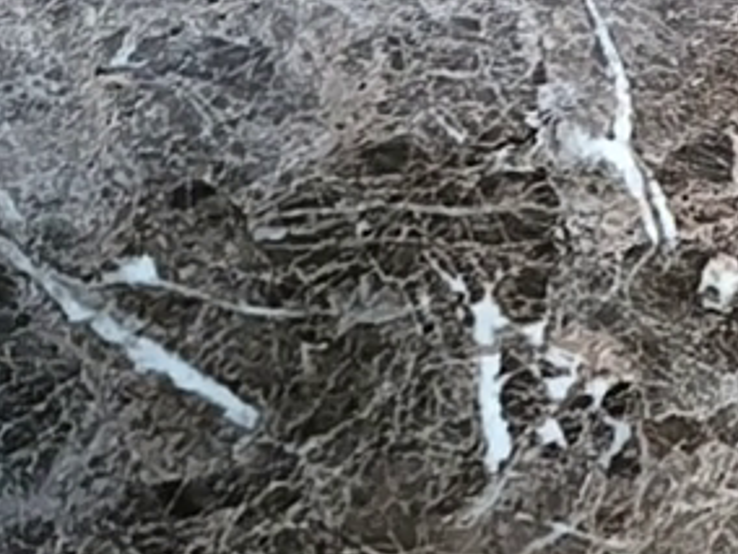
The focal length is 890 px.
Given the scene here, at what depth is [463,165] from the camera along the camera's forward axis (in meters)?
0.213

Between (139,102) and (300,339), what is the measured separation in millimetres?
67

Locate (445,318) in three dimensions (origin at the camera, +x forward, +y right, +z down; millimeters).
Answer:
(201, 17, 9)

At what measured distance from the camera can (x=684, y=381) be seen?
0.685ft

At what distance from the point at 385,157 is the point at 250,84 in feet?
0.119

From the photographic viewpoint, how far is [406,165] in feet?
0.689

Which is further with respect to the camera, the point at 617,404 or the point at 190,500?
the point at 617,404

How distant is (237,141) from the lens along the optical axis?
20.4cm

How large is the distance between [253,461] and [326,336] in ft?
0.104

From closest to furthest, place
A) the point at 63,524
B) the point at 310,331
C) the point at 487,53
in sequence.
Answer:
1. the point at 63,524
2. the point at 310,331
3. the point at 487,53

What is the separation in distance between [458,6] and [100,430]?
138mm

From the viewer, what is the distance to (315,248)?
20.0cm

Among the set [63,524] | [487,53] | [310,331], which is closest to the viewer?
[63,524]

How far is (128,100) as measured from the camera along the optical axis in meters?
0.202

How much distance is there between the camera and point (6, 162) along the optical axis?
7.57 inches

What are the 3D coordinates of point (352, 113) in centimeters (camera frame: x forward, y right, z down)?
(21.1, -0.4, -3.9)

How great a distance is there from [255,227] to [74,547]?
81mm

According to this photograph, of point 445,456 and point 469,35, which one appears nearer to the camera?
point 445,456

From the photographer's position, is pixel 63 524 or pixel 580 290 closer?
pixel 63 524

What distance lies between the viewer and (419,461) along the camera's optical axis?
0.191 meters

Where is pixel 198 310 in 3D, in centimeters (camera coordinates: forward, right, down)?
(19.2, -3.7, 0.7)

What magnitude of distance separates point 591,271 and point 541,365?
0.027 metres

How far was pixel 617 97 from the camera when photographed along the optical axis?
8.93 inches
